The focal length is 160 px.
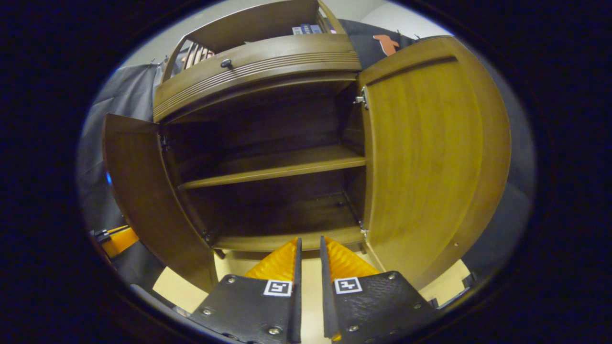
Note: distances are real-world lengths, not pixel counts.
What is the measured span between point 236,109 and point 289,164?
1.217ft

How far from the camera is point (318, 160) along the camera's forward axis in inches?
15.09

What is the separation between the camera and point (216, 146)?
585mm

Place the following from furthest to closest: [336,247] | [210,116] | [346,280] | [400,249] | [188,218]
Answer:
[210,116]
[188,218]
[400,249]
[336,247]
[346,280]

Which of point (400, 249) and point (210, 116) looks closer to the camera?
point (400, 249)

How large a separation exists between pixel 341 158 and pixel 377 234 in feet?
0.803

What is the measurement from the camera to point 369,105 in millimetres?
268

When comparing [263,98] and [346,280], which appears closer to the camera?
[346,280]

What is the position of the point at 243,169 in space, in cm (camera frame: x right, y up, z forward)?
(-17.5, 2.0, 40.0)

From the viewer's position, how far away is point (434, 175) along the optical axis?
0.142 metres

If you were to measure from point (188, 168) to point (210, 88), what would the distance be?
0.310 m

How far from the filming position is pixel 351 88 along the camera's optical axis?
1.066ft

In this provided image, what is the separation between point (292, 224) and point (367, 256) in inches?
12.82

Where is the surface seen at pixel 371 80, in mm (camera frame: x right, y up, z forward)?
(121, 202, 215)

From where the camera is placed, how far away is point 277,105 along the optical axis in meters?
0.550

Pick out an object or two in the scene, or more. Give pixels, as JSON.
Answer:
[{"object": "shoe cabinet", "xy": [258, 62]}]

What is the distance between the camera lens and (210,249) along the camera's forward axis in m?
0.418

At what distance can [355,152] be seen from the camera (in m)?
0.423
